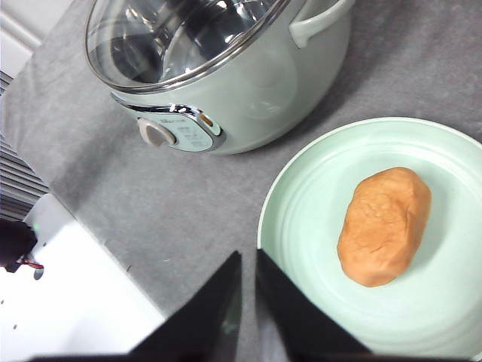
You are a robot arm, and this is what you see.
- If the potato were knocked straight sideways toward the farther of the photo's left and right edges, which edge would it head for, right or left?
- Left
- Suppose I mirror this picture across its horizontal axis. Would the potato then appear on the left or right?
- Right
